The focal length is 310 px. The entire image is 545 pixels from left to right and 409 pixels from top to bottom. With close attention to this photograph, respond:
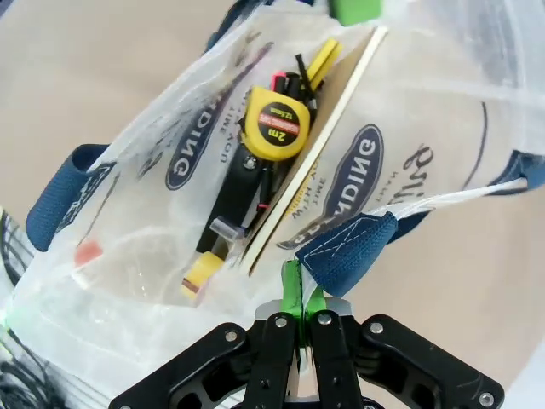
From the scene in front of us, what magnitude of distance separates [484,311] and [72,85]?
28.26 inches

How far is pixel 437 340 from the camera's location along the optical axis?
1.369 ft

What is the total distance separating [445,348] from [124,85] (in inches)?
24.01

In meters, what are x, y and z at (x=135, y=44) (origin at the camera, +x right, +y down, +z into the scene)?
(-0.169, -0.203, 0.313)

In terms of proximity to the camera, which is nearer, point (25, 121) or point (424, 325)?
point (25, 121)

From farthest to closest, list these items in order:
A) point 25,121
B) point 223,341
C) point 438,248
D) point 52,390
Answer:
point 52,390 > point 438,248 > point 25,121 > point 223,341

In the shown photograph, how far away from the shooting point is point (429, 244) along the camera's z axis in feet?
1.293

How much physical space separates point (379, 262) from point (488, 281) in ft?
0.772

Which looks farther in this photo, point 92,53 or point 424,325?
point 424,325

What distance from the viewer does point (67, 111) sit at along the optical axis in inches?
12.10

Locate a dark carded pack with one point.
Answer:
[239,192]

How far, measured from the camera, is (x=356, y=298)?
1.257ft

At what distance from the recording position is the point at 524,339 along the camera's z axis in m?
0.469

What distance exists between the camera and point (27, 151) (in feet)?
0.994

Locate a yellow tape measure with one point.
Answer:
(275, 124)

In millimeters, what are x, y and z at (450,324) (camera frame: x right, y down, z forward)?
(289, 184, 418)

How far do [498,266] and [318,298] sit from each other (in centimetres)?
48.4

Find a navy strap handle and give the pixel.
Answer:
(348, 246)

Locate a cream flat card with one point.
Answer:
[314,144]

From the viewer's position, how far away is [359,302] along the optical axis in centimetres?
38.5

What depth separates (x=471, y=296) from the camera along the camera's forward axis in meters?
0.419
